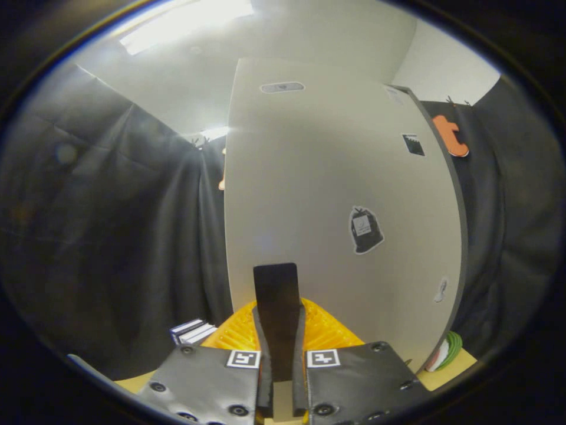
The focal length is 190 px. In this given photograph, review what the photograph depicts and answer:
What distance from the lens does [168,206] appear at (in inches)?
30.41

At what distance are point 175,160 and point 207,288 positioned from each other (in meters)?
0.743

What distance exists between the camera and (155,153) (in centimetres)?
70.2

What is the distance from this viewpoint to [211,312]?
75.3 centimetres

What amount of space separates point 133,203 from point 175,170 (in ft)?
1.107

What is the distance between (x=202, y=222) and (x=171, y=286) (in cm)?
38.4

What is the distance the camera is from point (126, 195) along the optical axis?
0.549 m

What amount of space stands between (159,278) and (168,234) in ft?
0.731

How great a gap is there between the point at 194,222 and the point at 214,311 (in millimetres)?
501

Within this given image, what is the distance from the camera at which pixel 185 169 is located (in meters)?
0.928

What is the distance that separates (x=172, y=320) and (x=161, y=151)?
2.821 ft

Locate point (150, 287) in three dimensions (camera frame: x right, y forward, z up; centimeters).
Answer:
(-53.0, 58.0, -33.2)

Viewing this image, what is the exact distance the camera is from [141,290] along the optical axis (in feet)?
1.762

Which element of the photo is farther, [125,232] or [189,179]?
[189,179]

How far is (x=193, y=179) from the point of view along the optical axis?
3.169 ft

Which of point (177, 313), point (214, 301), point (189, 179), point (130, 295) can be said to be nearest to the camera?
point (130, 295)

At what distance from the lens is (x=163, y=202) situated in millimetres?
755

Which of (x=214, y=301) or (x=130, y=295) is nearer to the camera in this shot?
(x=130, y=295)

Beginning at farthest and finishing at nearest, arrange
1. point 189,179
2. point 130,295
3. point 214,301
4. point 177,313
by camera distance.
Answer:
point 189,179 > point 214,301 > point 177,313 > point 130,295

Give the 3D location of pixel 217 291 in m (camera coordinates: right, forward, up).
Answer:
(-0.300, 0.772, -0.405)

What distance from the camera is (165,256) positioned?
696 millimetres

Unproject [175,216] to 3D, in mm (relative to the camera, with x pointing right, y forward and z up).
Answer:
(-500, 801, -19)
